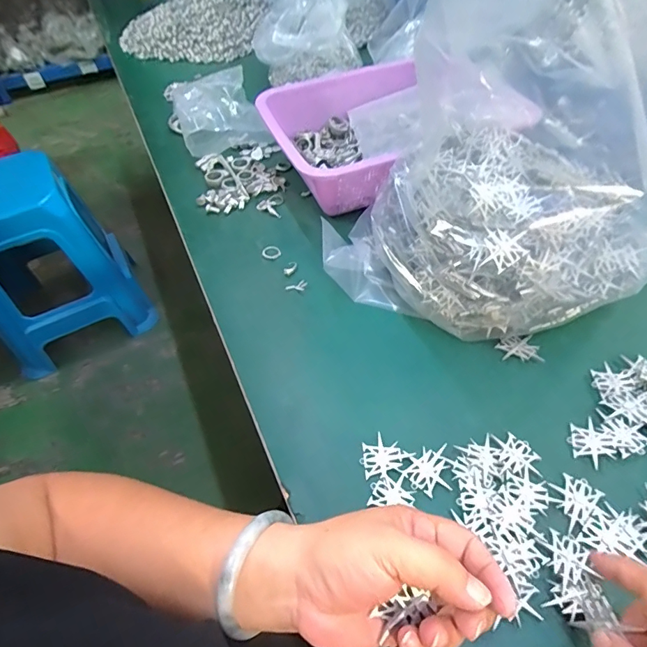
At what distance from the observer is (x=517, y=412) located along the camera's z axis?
1.162ft

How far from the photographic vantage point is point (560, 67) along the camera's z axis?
439 mm

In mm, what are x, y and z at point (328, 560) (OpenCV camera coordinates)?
(2, 122, 220)

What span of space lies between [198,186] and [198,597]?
48.7cm

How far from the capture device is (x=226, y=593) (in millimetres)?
232

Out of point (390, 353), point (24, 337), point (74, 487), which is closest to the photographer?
point (74, 487)

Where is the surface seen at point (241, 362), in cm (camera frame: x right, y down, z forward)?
(-7.6, 3.6, 39.8)

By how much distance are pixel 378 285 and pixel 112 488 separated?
0.962 feet

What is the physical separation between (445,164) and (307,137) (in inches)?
9.91

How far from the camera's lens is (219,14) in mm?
906

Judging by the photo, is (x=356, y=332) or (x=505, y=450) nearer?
(x=505, y=450)

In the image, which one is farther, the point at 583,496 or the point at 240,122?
the point at 240,122

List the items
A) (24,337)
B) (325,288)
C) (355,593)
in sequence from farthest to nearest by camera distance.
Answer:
(24,337)
(325,288)
(355,593)

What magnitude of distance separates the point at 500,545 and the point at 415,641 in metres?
0.091

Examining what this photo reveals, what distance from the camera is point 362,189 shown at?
495 mm

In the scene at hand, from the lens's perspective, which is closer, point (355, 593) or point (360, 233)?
point (355, 593)

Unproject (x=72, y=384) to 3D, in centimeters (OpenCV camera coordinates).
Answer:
(-73.2, 17.8, 125.6)

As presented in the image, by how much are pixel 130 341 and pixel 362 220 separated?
41.73 inches

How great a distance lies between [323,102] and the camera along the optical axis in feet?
1.955

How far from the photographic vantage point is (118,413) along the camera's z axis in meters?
1.185

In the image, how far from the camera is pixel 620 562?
231 millimetres

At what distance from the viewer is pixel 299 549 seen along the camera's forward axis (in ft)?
0.760

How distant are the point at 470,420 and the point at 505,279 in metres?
0.118
